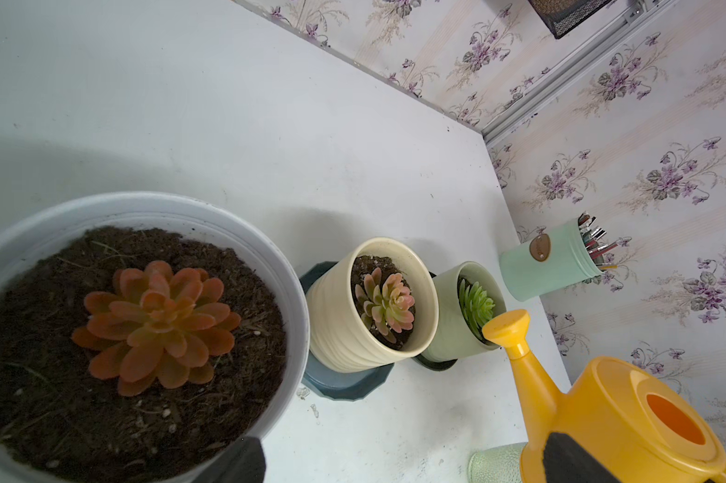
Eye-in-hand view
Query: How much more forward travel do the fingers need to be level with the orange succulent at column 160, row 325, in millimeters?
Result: approx. 58 millimeters
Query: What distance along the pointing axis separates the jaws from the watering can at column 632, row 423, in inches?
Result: approx. 3.2 inches
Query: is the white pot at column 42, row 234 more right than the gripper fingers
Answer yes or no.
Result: no
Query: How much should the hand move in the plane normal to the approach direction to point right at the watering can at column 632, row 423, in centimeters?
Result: 15.0 centimeters to the right; 8.8 centimeters down
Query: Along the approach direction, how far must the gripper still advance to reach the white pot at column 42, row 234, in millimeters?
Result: approx. 64 millimeters
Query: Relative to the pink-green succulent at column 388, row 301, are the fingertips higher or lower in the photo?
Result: lower
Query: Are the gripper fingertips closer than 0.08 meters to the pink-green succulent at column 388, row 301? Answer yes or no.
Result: no
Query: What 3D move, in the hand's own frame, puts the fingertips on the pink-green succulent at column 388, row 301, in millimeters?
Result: 16 millimeters to the left; 60 millimeters down; 178 millimeters forward
